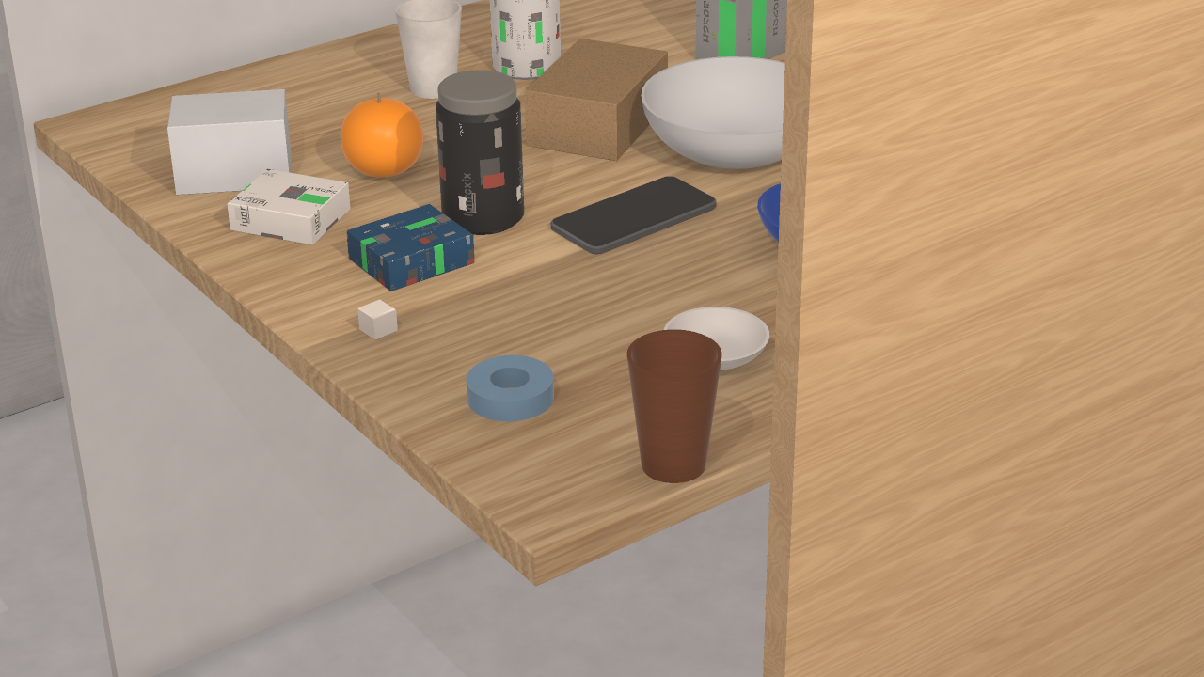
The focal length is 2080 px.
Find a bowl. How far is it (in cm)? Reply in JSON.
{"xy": [727, 331], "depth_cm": 175.6}
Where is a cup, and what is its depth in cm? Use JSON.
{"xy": [429, 42], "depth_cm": 214.5}
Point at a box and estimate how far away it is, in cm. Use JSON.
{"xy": [410, 246], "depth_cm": 184.3}
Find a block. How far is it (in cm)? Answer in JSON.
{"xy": [377, 320], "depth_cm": 175.5}
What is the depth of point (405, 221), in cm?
188.4
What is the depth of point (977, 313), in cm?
121.4
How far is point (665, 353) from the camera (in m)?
1.583
